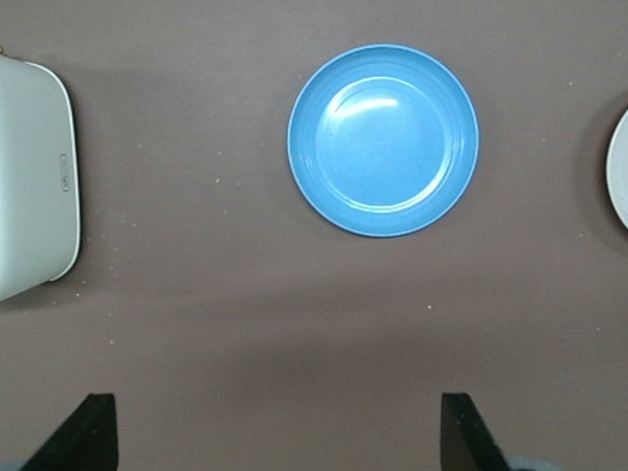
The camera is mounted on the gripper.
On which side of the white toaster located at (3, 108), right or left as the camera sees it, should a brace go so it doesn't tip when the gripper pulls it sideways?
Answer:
Right.
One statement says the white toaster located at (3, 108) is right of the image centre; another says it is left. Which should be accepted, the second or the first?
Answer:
The second.
